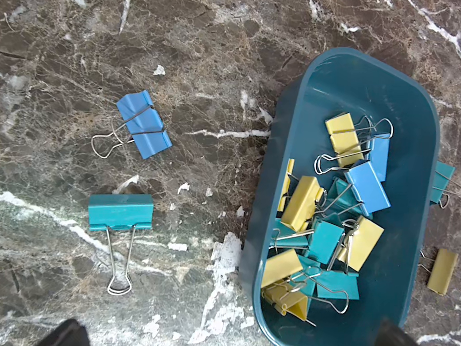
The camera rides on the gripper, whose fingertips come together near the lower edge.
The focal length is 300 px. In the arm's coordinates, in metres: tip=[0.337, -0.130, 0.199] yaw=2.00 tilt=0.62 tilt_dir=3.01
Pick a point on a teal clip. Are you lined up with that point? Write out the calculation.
Teal clip: at (119, 212)
Spot straight below the gripper: (154, 236)
Gap right in the image ≈ -0.029 m
Gap up in the image ≈ 0.022 m
Image right, in the arm's axes = (cos(yaw), sin(yaw)) = (cos(2.00), sin(2.00)) = (-0.416, 0.909)
Image up, in the arm's axes = (-sin(yaw), cos(yaw)) = (-0.909, -0.416)
Move = gap right × image right + gap up × image up = -0.029 × (-0.416, 0.909) + 0.022 × (-0.909, -0.416) = (-0.008, -0.036) m
New position = tip + move = (0.337, -0.130) + (-0.008, -0.036) = (0.329, -0.166) m
Distance to move = √((-0.008)² + (-0.036)²) = 0.037 m
Lined up (within 0.02 m)? 0.037 ≥ 0.02, so no
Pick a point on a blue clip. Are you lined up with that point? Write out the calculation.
Blue clip: at (143, 125)
Spot straight below the gripper: (154, 236)
Gap right in the image ≈ -0.012 m
Gap up in the image ≈ 0.089 m
Image right, in the arm's axes = (cos(yaw), sin(yaw)) = (cos(2.00), sin(2.00)) = (-0.416, 0.909)
Image up, in the arm's axes = (-sin(yaw), cos(yaw)) = (-0.909, -0.416)
Move = gap right × image right + gap up × image up = -0.012 × (-0.416, 0.909) + 0.089 × (-0.909, -0.416) = (-0.076, -0.048) m
New position = tip + move = (0.337, -0.130) + (-0.076, -0.048) = (0.261, -0.178) m
Distance to move = √((-0.076)² + (-0.048)²) = 0.090 m
Lined up (within 0.02 m)? 0.090 ≥ 0.02, so no
